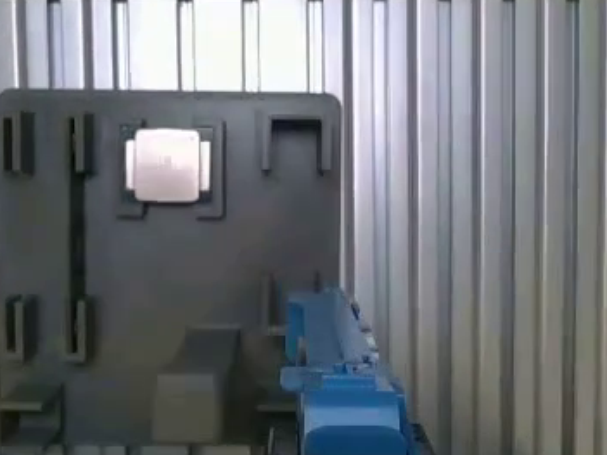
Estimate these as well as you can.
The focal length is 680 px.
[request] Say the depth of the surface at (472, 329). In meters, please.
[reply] It's 0.428 m away.
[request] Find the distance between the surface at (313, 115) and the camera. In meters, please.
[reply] The surface at (313, 115) sits about 0.404 m away.
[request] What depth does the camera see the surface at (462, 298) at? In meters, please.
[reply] 0.424 m or so.
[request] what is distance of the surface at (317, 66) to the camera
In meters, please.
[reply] About 0.415 m.
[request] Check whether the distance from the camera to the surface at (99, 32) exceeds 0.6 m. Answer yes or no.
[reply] No.
